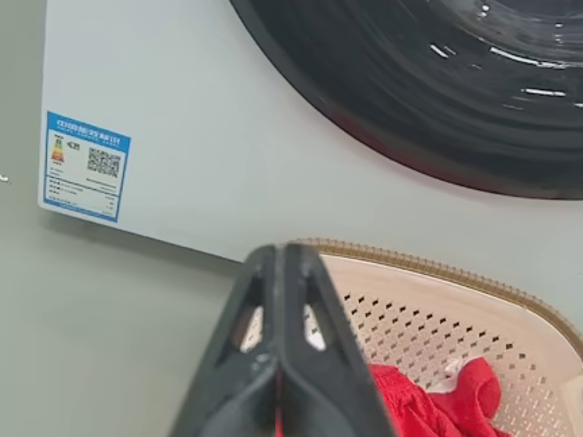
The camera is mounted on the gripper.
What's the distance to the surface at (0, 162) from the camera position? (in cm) 66.7 centimetres
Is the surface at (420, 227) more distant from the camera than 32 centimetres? yes
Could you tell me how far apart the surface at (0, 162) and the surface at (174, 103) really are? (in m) 0.260 metres
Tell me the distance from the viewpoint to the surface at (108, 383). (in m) 0.542 metres
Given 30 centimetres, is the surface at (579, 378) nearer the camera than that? no
